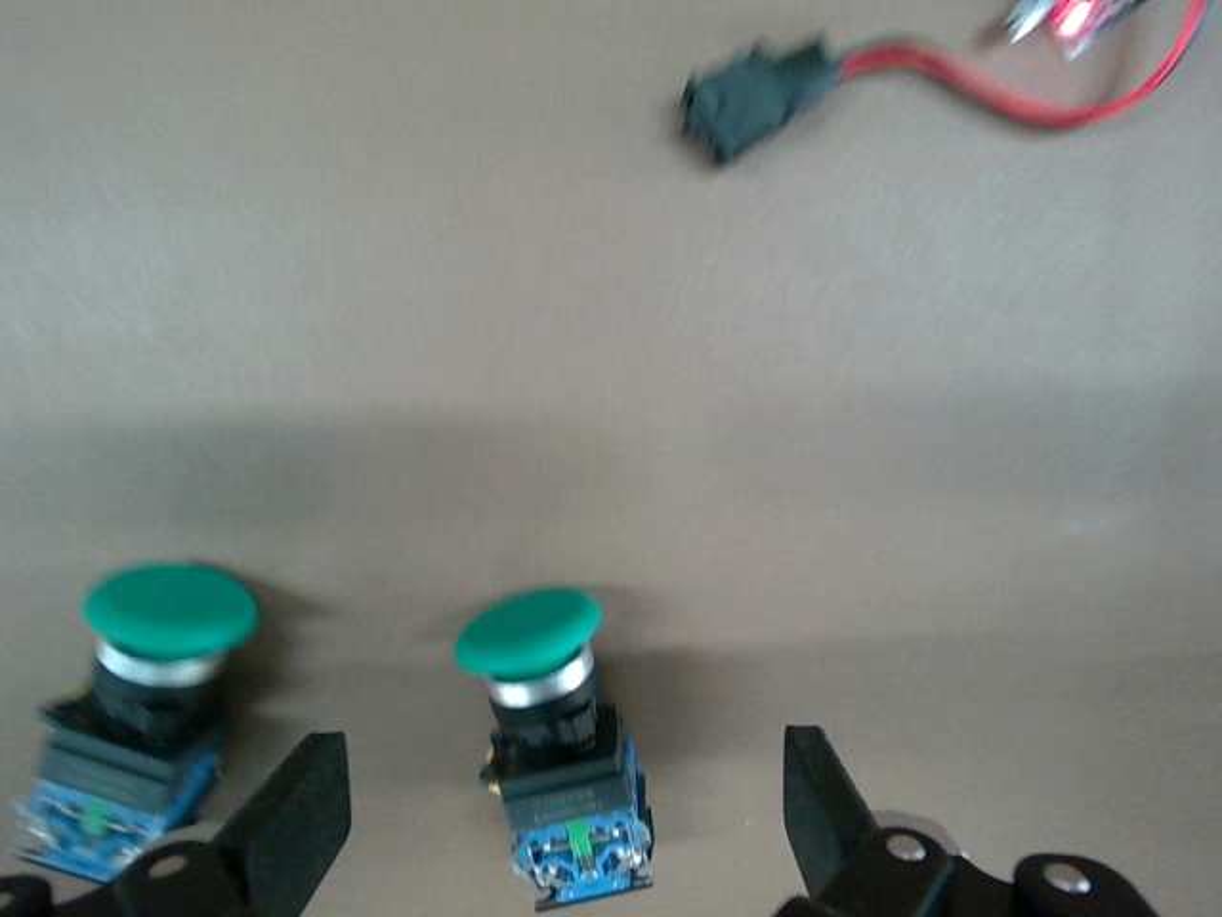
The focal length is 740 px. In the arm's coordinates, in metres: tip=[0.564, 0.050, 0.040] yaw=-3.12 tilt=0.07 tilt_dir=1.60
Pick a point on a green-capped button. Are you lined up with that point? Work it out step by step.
Green-capped button: at (167, 612)
Going straight down, the gripper lands at: (576, 697)
Gap right in the picture ≈ -0.104 m
Gap up in the picture ≈ 0.024 m
Picture right, in the arm's axes = (cos(yaw), sin(yaw)) = (cos(-3.12), sin(-3.12)) = (-1.000, -0.022)
Picture up, in the arm's axes = (-sin(yaw), cos(yaw)) = (0.022, -1.000)
Move = gap right × picture right + gap up × picture up = -0.104 × (-1.000, -0.022) + 0.024 × (0.022, -1.000) = (0.105, -0.022) m
Goal = tip + move = (0.564, 0.050) + (0.105, -0.022) = (0.669, 0.028) m
Length of the move = √(0.105² + (-0.022)²) = 0.107 m
Lined up (within 0.02 m)? 0.107 ≥ 0.02, so no
